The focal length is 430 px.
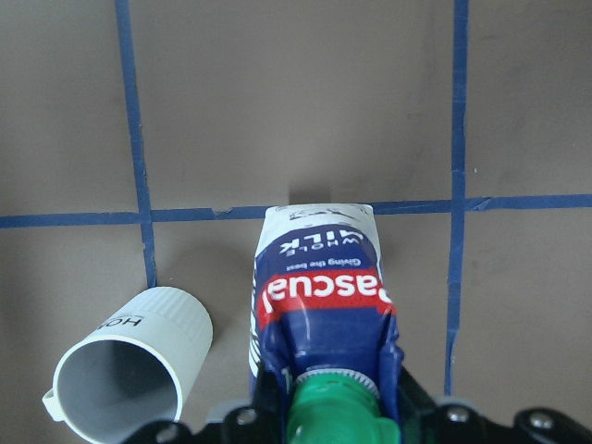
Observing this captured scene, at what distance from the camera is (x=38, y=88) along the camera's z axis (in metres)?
0.328

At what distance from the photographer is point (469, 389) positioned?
358mm

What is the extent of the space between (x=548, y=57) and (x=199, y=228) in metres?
0.286

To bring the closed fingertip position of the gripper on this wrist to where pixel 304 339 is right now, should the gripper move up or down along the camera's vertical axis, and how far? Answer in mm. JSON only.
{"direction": "up", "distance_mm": 20}

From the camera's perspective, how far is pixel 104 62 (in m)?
0.321

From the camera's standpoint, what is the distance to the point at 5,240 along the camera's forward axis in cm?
35.5

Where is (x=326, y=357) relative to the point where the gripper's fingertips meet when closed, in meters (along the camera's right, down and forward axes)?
(-0.003, -0.015, -0.024)

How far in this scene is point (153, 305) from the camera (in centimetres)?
31.3

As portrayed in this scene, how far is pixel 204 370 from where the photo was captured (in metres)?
0.371

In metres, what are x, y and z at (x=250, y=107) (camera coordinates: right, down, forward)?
(-0.036, -0.085, 0.321)

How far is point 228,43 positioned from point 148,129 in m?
0.088

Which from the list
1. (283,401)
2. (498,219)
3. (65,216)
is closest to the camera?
(283,401)

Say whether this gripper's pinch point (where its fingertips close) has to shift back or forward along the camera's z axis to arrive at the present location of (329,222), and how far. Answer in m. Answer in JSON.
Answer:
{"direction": "forward", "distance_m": 0.038}

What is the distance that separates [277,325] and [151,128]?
0.784 ft

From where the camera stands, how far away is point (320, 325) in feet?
0.454

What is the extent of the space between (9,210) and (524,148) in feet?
1.330

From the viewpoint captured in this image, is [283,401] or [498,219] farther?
[498,219]

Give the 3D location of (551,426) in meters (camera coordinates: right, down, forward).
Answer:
(0.061, 0.049, 0.102)

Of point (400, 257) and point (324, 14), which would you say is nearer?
point (324, 14)

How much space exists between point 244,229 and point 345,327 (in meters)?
0.213

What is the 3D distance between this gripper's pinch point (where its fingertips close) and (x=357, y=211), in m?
0.108

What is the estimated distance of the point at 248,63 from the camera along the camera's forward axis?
0.315 m

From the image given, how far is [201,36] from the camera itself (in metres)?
0.313

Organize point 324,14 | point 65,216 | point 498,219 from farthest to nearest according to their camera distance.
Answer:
point 65,216
point 498,219
point 324,14

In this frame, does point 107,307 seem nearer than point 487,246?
No

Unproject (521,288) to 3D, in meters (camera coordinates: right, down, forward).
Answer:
(0.175, 0.052, 0.337)

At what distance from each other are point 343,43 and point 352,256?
0.206 meters
